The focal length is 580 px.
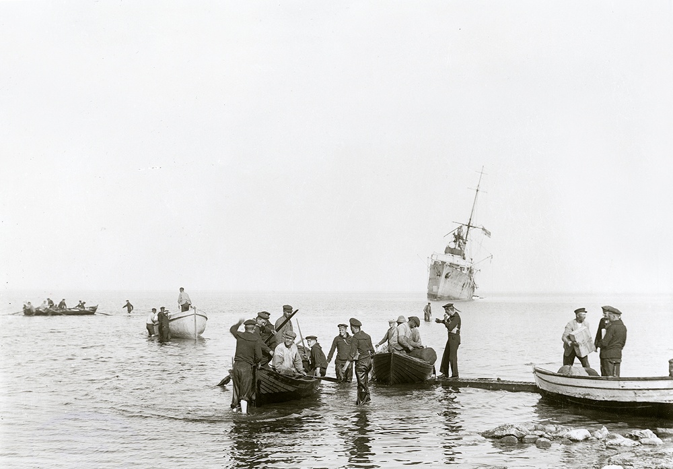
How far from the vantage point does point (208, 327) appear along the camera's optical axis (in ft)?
180

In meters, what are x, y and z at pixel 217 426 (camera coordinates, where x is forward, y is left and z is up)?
(12.95, 2.64, -4.26)

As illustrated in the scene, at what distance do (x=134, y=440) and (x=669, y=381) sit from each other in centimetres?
1129

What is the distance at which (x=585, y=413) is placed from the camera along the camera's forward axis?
13.6m

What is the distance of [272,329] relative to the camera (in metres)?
16.4

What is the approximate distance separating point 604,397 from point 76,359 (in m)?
24.1

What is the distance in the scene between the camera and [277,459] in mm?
10297

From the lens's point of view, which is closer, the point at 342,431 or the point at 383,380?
the point at 342,431

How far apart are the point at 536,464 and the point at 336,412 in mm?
5607

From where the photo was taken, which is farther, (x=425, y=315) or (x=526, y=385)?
(x=425, y=315)

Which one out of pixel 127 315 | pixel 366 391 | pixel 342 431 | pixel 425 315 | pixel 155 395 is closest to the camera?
pixel 342 431

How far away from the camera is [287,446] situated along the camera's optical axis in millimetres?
11148

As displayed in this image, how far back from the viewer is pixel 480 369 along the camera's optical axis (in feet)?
83.0

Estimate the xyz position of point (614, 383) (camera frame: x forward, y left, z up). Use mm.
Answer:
(12961, -6186, -3322)

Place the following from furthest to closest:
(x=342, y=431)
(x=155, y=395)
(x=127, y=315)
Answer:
(x=127, y=315) → (x=155, y=395) → (x=342, y=431)

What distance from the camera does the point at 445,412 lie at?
14344 mm

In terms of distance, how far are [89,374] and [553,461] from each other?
61.3ft

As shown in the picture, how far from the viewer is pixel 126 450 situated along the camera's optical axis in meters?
11.3

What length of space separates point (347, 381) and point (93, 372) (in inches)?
451

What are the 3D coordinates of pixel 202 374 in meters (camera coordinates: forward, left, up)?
(22.17, 5.12, -5.35)

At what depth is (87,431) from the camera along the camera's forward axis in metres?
13.1

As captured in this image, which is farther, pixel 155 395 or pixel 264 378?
pixel 155 395

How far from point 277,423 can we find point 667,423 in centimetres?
844
